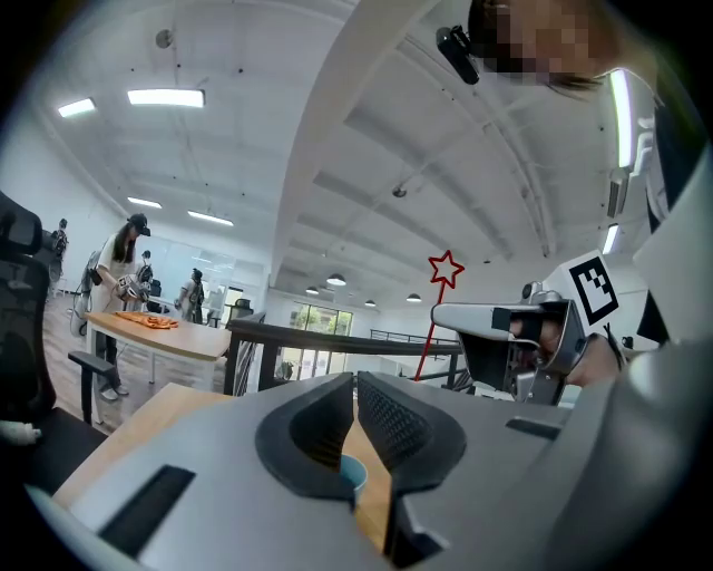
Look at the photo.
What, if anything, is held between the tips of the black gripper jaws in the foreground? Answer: Nothing can be seen held between the tips of the jaws.
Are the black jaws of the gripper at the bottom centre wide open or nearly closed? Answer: The gripper's jaws are nearly closed, with their tips close together.
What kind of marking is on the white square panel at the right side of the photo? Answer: A black-and-white fiducial marker pattern
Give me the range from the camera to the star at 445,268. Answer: About 21.3 ft.
